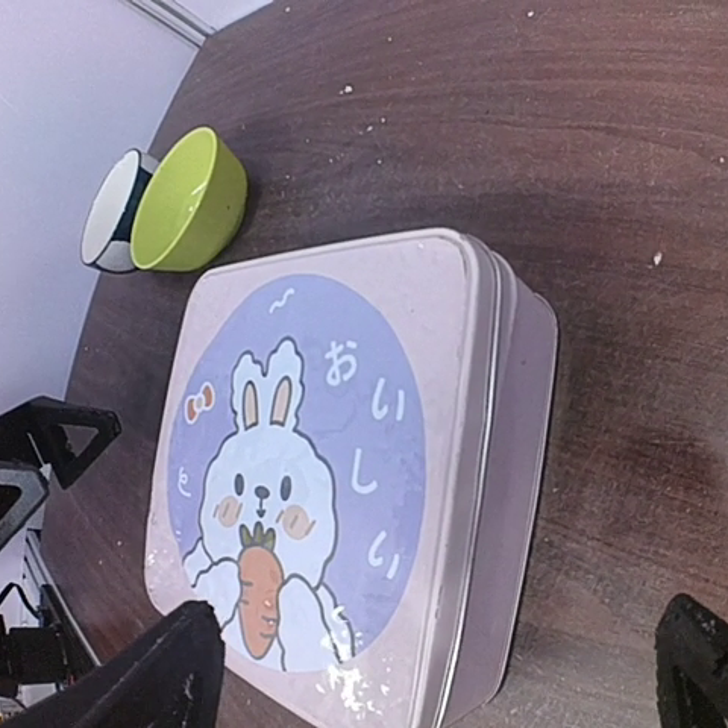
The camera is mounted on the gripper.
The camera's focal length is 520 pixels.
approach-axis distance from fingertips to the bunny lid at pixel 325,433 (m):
0.093
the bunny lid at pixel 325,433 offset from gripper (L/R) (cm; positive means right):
-3.9
